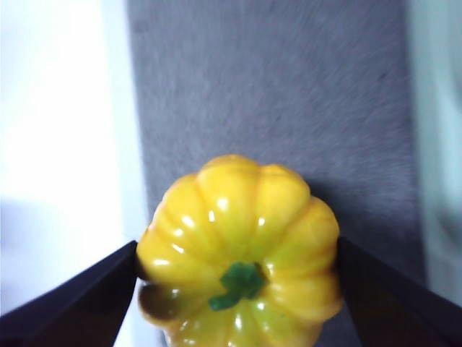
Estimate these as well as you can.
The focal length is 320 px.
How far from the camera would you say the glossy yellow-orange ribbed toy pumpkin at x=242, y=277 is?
10.6 cm
